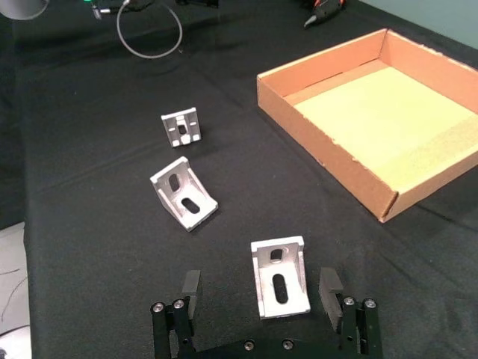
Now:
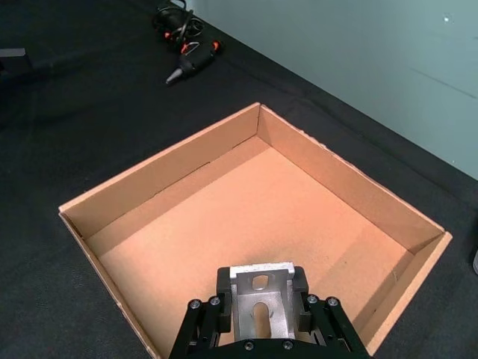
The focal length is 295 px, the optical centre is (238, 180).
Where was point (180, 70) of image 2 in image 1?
[315, 16]
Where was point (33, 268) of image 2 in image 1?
[234, 117]
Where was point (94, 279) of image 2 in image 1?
[273, 125]
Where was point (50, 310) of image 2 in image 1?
[249, 135]
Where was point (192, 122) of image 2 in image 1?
hidden
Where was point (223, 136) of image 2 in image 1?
[356, 52]
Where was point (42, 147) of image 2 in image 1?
[224, 61]
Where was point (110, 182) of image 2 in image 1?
[287, 66]
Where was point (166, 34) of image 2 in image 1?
out of view
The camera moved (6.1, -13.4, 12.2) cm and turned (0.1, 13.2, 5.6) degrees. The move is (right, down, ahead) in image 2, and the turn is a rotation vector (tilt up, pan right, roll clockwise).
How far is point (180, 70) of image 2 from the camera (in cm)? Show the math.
Same point in image 1: (315, 16)
Lens distortion: small
With the camera's turn undone = (315, 16) rotated by (-0.1, -13.2, -5.6) degrees = (230, 18)
Shift in y = 18 - 70 = -52 px
Pixels from centre = 18 - 180 = -162 px
Depth = (focal length * move down - pixels from centre * move ahead) / shift = (295 * (-13.4) - (-162) * 12.2) / (-52) = (-3953 - (-1976.4)) / (-52) = -1976.6 / (-52) = 38.0 cm
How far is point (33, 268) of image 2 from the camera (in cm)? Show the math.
Same point in image 1: (234, 117)
Lens distortion: small
With the camera's turn undone = (234, 117) rotated by (-0.1, -13.2, -5.6) degrees = (158, 120)
Shift in y = 120 - 268 = -148 px
Pixels from centre = 120 - 180 = -60 px
Depth = (focal length * move down - pixels from centre * move ahead) / shift = (295 * (-13.4) - (-60) * 12.2) / (-148) = (-3953 - (-732)) / (-148) = -3221 / (-148) = 21.8 cm
